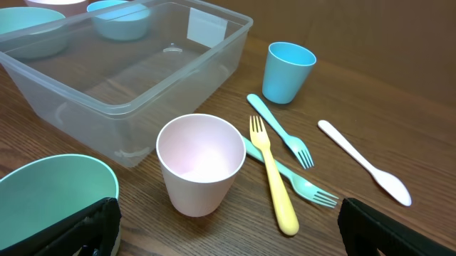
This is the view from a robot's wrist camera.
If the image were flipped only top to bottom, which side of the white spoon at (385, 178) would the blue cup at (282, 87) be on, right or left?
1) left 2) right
1)
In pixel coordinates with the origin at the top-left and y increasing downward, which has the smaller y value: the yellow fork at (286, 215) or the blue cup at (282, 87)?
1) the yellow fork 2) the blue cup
2)
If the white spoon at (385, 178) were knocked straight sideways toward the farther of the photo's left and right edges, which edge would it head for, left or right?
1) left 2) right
1)
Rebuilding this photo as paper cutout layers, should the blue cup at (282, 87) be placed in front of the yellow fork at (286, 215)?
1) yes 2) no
2)
